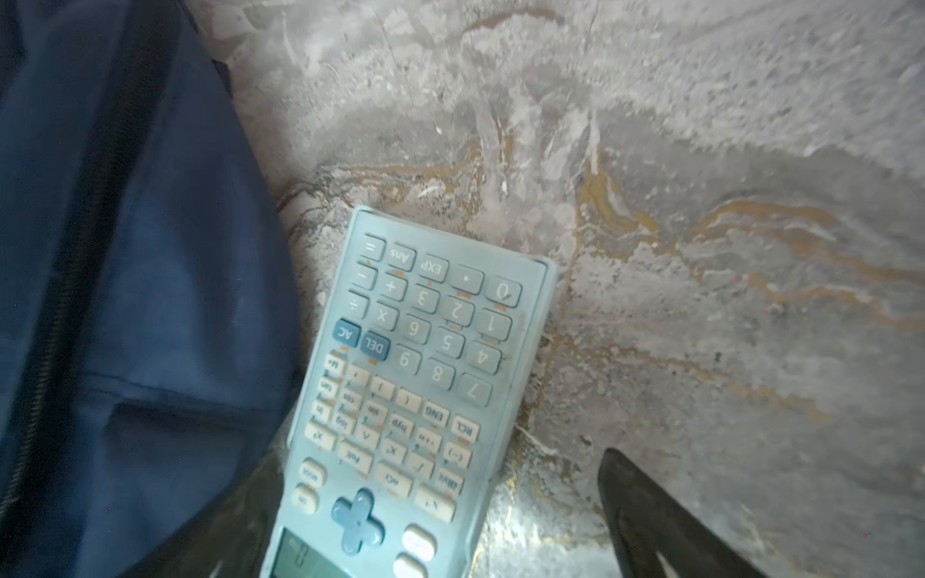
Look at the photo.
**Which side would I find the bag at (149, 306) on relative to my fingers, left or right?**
left

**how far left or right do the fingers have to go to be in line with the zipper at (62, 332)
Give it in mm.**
left 119 mm

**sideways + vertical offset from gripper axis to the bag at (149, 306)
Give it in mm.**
left 99 mm, up 30 mm

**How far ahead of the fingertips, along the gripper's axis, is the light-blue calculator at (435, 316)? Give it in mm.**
34 mm

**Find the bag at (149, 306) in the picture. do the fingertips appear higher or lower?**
lower

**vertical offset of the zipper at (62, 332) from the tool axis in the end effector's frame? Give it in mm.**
up 28 mm

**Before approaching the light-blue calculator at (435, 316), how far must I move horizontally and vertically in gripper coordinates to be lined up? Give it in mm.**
left 1 mm, up 27 mm

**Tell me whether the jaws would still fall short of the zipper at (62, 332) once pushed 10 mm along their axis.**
yes

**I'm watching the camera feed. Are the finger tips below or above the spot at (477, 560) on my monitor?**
above

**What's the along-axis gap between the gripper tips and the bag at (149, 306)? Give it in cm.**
3.6 cm

